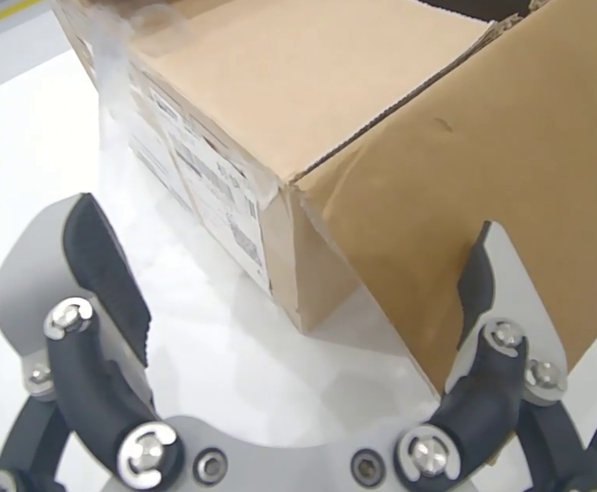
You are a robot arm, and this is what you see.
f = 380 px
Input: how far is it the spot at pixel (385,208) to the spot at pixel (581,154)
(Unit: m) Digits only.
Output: 0.099
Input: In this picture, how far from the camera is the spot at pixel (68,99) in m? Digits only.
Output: 0.371
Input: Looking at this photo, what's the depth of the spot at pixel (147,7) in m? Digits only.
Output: 0.162
